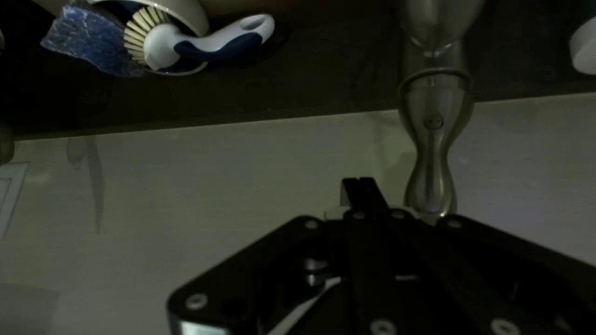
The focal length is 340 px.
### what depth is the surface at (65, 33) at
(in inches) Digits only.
13.0

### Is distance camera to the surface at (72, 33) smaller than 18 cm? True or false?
false

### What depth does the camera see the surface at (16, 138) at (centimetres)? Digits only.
56.0

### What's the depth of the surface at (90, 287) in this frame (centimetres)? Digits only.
42.3

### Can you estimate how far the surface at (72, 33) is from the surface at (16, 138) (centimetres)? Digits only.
34.3

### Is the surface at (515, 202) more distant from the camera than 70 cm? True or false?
false

